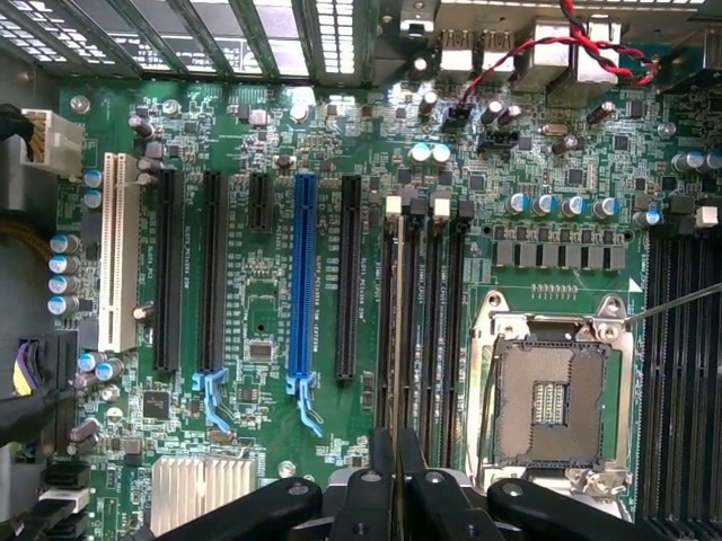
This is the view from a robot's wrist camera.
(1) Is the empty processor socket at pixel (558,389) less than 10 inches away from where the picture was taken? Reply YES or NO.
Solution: YES.
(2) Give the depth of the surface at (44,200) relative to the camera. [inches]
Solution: Approx. 7.8 inches.
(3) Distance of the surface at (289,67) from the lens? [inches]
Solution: Approx. 7.5 inches.
